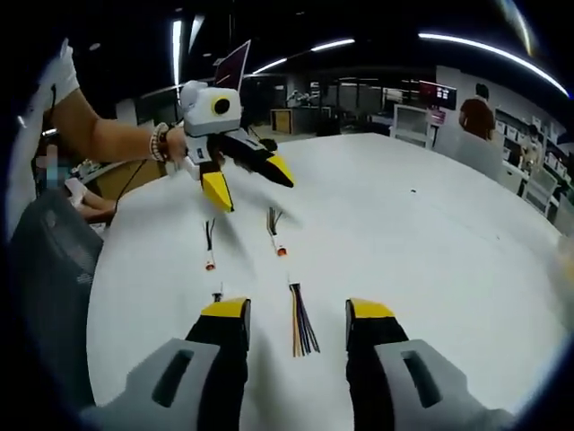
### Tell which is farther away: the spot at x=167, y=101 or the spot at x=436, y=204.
The spot at x=167, y=101.

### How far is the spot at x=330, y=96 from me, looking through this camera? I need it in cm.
438 cm.

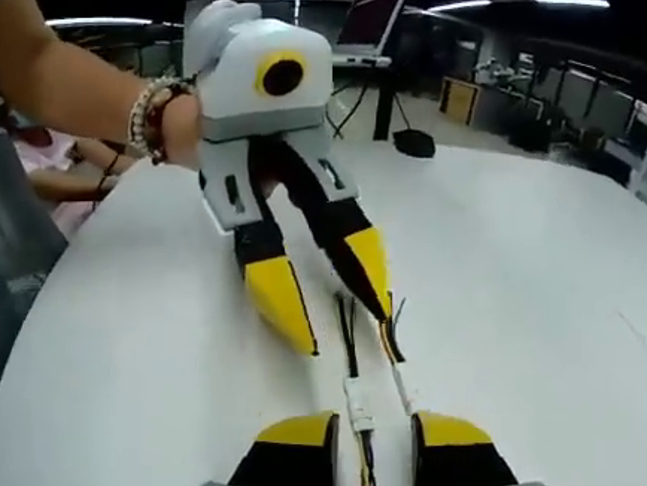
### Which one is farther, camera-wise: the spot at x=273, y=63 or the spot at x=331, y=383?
The spot at x=331, y=383.

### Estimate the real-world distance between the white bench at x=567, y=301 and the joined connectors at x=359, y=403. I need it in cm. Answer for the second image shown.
21 cm.

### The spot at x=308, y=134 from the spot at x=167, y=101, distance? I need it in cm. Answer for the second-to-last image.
459 cm.

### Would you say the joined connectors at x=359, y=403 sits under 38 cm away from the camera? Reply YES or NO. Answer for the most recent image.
YES.

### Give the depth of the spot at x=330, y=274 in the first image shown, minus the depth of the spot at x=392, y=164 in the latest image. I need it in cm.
-27 cm.

